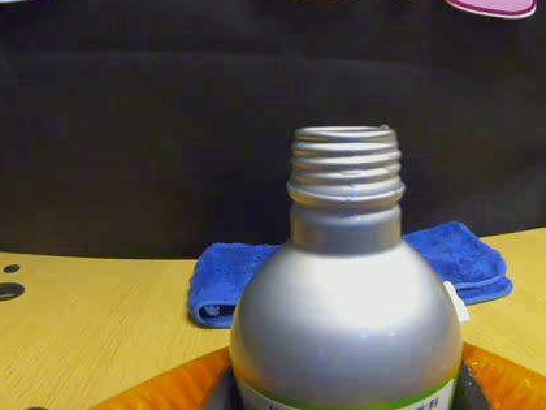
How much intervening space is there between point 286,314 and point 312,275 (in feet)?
0.039

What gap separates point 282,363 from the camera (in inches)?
3.58

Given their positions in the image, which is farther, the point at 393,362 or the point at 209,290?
the point at 209,290

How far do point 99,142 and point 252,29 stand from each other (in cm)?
23.6

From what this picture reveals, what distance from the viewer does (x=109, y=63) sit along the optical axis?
439 mm

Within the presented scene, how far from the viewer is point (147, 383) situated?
11.6 cm

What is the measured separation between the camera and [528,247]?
456 millimetres

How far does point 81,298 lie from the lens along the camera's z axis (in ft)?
1.222

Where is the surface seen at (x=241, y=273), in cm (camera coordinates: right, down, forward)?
(-3.2, 7.6, 40.4)

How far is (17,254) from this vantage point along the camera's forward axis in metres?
0.485

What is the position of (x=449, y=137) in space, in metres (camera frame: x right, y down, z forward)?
(0.219, -0.094, 0.487)

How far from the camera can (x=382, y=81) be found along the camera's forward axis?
46.4 centimetres

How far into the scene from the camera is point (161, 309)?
360mm

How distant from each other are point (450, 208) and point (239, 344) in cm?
47.6

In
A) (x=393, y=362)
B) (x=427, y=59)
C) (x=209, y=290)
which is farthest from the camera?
(x=427, y=59)

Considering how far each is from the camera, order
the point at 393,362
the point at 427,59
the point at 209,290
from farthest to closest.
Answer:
the point at 427,59
the point at 209,290
the point at 393,362

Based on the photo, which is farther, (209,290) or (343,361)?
(209,290)

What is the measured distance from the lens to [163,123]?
18.45 inches

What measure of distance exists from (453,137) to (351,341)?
1.538 ft

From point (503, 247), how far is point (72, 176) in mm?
550

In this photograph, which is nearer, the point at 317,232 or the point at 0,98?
the point at 317,232

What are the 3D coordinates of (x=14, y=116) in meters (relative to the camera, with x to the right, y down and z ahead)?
(-0.339, -0.111, 0.455)
